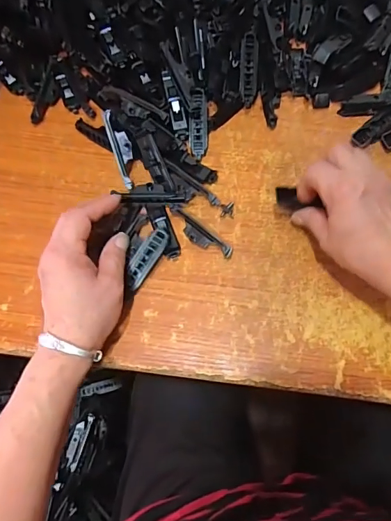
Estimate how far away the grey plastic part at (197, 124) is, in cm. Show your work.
Opposite edges: (198, 88), (198, 160)
Physical size ≈ 7.9 cm
Size in the image = 160 - 88 = 72 px
Focal length ≈ 400 px
Depth = focal length · physical size / size in the image = 400 · 7.9 / 72 = 43.9 cm
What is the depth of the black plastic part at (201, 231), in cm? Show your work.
Opposite edges: (169, 208), (231, 257)
Physical size ≈ 8.0 cm
Size in the image = √((231 - 169)² + (257 - 208)²) = 79 px
Depth = focal length · physical size / size in the image = 400 · 8.0 / 79 = 40.5 cm
